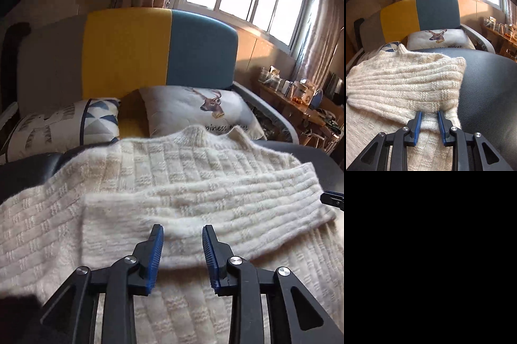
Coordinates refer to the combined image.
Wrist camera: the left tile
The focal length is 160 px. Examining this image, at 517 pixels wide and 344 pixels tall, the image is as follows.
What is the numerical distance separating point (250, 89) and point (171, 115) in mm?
942

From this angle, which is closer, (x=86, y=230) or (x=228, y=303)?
(x=228, y=303)

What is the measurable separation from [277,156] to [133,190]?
0.271 meters

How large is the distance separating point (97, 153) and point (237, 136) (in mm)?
235

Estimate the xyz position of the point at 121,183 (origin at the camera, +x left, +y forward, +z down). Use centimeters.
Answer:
(5.9, 18.6, 1.2)

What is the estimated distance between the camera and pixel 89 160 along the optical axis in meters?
0.182

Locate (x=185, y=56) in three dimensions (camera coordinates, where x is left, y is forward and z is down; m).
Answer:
(-0.051, 0.604, -0.530)

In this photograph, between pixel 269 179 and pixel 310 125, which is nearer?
pixel 269 179

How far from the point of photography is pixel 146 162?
216 millimetres

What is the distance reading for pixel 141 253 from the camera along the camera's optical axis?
0.262ft

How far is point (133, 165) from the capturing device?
8.22 inches

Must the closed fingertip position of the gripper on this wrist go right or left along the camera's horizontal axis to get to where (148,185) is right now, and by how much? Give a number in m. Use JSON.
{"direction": "left", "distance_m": 0.036}

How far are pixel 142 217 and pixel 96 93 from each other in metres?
0.659

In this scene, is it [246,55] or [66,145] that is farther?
[246,55]

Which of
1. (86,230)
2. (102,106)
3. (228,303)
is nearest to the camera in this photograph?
(228,303)

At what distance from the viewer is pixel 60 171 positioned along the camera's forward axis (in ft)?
0.574

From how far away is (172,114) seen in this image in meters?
0.544

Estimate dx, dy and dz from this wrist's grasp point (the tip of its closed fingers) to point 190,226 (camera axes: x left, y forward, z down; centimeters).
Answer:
(-1.0, 2.5, 0.8)

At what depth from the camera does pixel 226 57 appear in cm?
65.1

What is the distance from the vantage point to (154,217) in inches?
6.14

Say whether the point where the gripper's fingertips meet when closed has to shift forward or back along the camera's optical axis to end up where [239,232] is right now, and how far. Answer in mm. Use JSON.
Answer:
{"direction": "forward", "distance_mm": 31}

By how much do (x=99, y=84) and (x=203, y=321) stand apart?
0.774 metres

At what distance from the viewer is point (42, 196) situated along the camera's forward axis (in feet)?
0.510

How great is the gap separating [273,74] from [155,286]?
1.417m

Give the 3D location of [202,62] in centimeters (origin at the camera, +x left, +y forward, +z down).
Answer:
(-13.3, 63.9, -52.8)

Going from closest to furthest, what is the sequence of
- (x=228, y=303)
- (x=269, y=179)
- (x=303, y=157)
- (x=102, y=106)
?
(x=228, y=303) → (x=269, y=179) → (x=303, y=157) → (x=102, y=106)

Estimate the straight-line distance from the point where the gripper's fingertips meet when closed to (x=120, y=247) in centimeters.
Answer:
6.0
